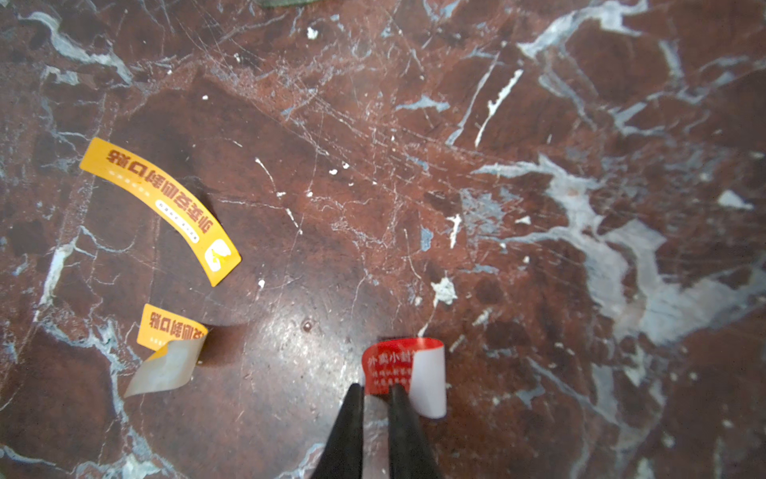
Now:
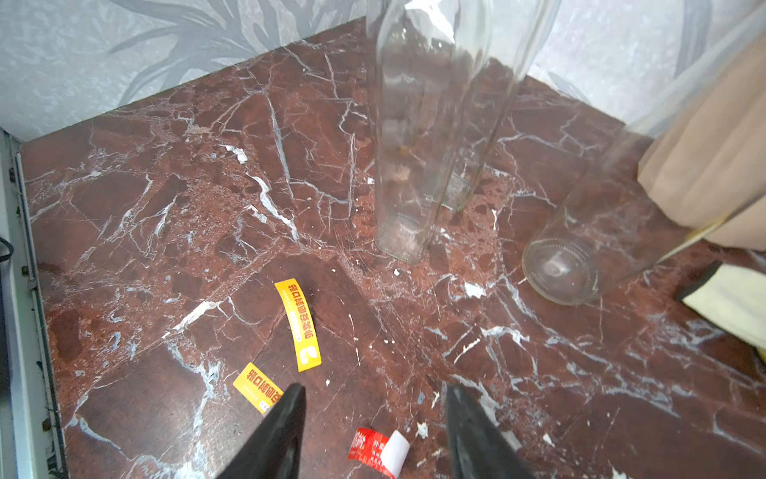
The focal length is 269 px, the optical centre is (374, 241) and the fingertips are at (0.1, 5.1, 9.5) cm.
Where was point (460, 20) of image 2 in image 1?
out of view
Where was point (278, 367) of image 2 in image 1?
[185, 294]
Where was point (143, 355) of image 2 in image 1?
[25, 351]
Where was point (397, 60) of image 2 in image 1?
out of view
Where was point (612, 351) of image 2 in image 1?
out of view
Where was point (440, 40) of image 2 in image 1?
out of view
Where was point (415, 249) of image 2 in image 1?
out of view
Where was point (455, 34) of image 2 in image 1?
out of view
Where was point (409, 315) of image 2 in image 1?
[361, 102]
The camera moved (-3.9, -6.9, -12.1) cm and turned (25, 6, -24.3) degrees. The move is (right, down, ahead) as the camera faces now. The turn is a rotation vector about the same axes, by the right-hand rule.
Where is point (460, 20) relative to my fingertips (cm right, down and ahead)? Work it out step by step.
Match in image 1: out of view, so can't triangulate
Depth ≈ 12.4 cm
Right of the camera ≈ 4.0 cm
Down from the camera ≈ -9.5 cm
From the fingertips = (right, down, depth) - fingertips = (4.0, -9.5, 12.4) - (0.1, 5.1, 9.5) = (3.9, -14.6, 2.9) cm
Is that point where the fingertips would close? no
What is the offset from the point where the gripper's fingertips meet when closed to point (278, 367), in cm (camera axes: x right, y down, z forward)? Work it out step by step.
Match in image 1: (185, 294)
Lens distortion: small
Corrected for the turn = (185, 294) rotated by (-25, -6, 24.3) degrees = (76, 325)
Shift in x = 76 - 278 = -202 px
Pixels from centre = 76 - 374 = -298 px
Depth = (focal length * move right - pixels from centre * move ahead) / shift = (269 * (-3.9) - (-298) * (-12.1)) / (-202) = (-1049.1 - 3605.8) / (-202) = -4654.9 / (-202) = 23.0 cm
Right of the camera ≈ -8.2 cm
Down from the camera ≈ 10.1 cm
From the fingertips = (right, down, depth) - fingertips = (-8.2, 10.1, 23.0) - (0.1, 5.1, 9.5) = (-8.3, 5.0, 13.5) cm
Is that point where the fingertips would close? no
